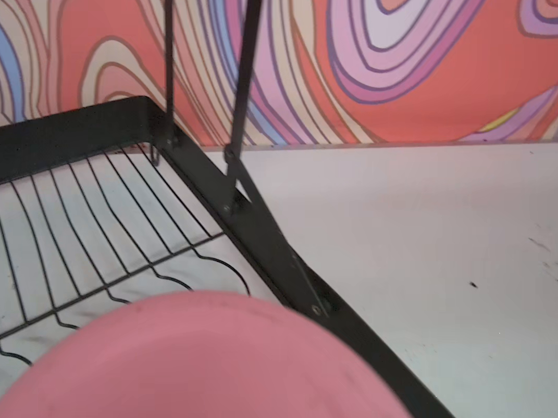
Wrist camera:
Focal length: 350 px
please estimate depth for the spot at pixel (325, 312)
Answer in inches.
approx. 8.4 inches

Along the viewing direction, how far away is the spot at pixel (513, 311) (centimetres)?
approx. 32.3 centimetres

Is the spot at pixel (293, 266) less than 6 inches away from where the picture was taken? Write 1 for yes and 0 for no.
0

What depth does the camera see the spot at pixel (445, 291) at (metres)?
approx. 0.322 metres

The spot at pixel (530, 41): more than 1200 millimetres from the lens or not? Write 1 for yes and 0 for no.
0

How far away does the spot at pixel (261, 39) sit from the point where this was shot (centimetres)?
approx. 38.5 centimetres

